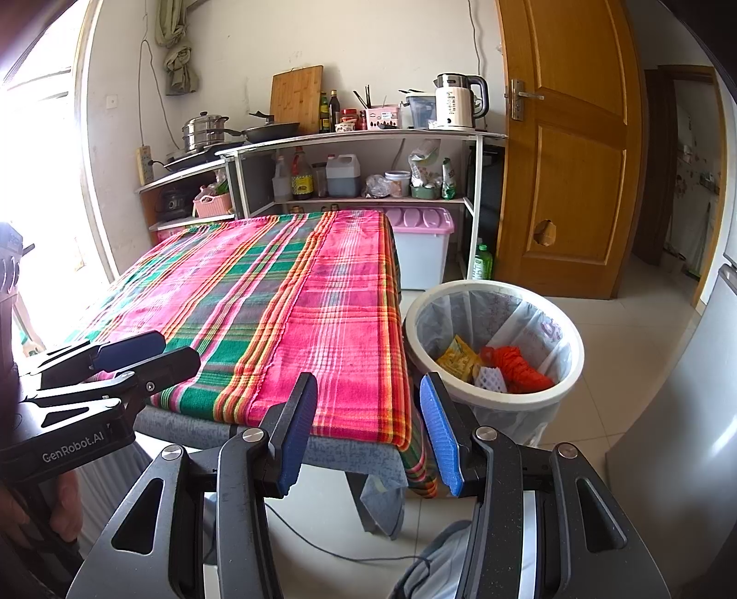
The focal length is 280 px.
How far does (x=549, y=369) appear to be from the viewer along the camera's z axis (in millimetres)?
346

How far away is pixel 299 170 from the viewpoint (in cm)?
127.9

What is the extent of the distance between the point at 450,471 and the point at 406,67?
1616 mm

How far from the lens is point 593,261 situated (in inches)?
41.68

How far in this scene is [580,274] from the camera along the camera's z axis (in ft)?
3.65

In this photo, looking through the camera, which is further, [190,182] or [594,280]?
[190,182]

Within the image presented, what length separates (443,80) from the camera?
0.76m

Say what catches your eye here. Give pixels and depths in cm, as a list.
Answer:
- white bin (571, 369): 26.5 cm

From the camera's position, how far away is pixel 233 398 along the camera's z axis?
19.6cm

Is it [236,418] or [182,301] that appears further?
[182,301]

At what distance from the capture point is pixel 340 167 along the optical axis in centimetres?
125.2

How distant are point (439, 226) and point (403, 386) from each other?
1.02 m

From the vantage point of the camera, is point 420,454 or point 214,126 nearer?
point 420,454

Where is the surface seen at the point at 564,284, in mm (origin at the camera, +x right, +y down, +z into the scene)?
(980, -126, 1158)

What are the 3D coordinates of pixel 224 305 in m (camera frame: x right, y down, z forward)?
(-0.179, -0.006, 0.325)

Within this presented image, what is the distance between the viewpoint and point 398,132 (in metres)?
0.87

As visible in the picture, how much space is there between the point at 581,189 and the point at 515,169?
34.7cm

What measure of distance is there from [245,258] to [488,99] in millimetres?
966
